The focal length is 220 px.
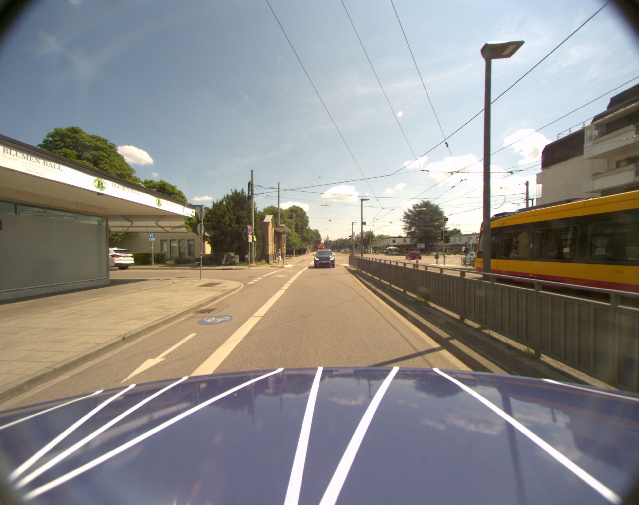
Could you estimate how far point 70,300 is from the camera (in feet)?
22.4

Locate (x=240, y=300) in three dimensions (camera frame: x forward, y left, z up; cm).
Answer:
(782, 281, -157)

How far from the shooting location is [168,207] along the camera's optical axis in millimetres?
9166

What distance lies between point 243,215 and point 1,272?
15.2 metres

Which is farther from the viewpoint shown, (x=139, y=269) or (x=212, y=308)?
(x=139, y=269)

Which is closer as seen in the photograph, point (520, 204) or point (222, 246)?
point (222, 246)

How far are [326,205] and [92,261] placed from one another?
3058 cm

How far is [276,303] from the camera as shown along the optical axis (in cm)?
718

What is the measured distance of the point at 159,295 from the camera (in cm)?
793

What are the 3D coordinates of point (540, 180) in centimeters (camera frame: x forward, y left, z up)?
(2505, -2453, 836)

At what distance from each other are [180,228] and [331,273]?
28.9 feet

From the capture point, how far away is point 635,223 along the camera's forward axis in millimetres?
6219

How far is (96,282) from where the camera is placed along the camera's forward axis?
8.42 m

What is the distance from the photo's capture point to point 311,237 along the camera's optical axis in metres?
65.2

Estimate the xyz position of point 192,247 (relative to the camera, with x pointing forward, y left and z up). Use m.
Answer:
(25.83, 14.74, 0.81)

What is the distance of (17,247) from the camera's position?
245 inches

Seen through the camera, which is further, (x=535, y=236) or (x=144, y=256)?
(x=144, y=256)

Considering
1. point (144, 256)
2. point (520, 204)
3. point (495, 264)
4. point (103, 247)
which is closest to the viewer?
point (103, 247)

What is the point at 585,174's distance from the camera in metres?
19.8

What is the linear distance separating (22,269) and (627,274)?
1704 cm

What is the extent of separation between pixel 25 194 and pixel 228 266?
45.0 feet

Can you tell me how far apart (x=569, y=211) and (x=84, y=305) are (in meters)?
15.8

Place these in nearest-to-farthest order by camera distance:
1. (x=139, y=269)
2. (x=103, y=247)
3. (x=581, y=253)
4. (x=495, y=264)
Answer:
1. (x=581, y=253)
2. (x=103, y=247)
3. (x=495, y=264)
4. (x=139, y=269)
